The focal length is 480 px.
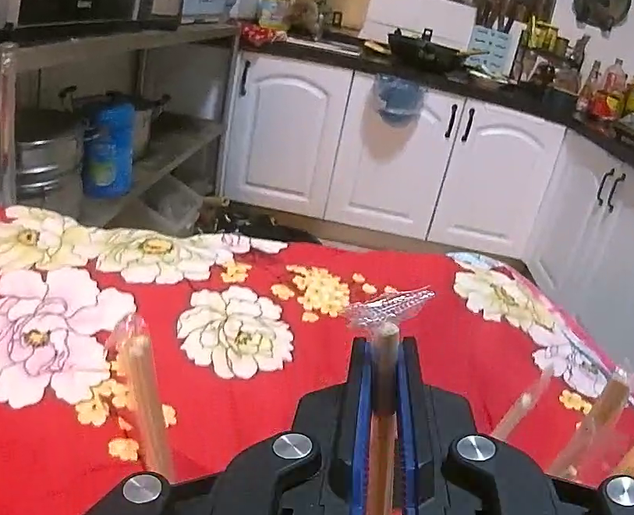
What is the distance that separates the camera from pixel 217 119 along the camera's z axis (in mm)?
1698

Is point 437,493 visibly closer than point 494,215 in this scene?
Yes

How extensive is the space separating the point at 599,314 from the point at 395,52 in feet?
3.808

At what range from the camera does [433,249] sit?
6.215 feet

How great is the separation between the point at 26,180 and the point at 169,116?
1017mm

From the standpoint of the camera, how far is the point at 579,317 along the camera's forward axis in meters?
1.348

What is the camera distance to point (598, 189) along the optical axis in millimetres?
1330

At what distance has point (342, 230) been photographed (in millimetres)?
1900

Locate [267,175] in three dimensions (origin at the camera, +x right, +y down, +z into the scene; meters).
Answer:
(-0.190, -0.308, 1.815)

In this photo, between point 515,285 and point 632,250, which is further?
point 632,250

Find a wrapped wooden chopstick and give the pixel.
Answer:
[377, 491]

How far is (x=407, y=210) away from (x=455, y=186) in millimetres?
209

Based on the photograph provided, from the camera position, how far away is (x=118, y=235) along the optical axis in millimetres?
535

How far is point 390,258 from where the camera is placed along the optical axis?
1.978ft

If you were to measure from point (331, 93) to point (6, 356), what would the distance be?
1.481 metres

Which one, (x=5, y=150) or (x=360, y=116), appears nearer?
(x=5, y=150)

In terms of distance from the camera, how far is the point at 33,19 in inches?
21.94

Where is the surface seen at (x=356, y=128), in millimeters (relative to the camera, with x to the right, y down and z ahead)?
(137, -462, 1680)
